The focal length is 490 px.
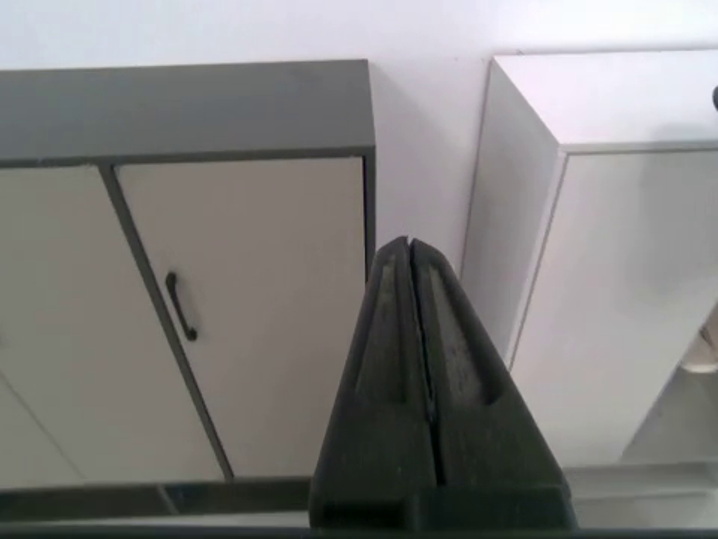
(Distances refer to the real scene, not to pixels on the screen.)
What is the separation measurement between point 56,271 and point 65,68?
285 mm

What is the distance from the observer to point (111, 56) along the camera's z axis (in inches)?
24.64

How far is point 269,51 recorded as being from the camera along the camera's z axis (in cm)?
63.0

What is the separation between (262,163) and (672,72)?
0.508m

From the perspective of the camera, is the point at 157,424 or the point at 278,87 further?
the point at 157,424

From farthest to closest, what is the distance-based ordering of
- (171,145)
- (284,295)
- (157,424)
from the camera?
1. (157,424)
2. (284,295)
3. (171,145)

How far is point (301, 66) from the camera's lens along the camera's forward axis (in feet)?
2.025

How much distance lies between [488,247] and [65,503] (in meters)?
0.855

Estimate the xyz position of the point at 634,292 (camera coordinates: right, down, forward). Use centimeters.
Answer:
(32.6, 2.7, 56.4)

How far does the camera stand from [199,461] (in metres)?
0.764

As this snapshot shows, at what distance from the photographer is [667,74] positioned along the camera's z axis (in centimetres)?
58.0

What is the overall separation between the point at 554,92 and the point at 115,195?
0.475 m

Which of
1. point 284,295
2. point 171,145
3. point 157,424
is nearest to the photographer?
point 171,145

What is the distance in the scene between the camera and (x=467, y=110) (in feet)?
2.266

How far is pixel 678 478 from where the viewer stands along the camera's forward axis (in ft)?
2.854

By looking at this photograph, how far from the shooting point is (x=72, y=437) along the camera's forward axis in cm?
71.4

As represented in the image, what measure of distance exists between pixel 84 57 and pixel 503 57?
538 millimetres

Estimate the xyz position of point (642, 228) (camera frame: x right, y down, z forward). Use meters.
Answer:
(0.301, -0.044, 0.508)

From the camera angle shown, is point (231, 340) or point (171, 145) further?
point (231, 340)

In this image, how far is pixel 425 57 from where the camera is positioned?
645 millimetres

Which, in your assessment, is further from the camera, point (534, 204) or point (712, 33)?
point (712, 33)

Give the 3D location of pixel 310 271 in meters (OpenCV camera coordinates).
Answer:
(-0.052, 0.003, 0.536)

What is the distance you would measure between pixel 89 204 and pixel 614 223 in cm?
52.8
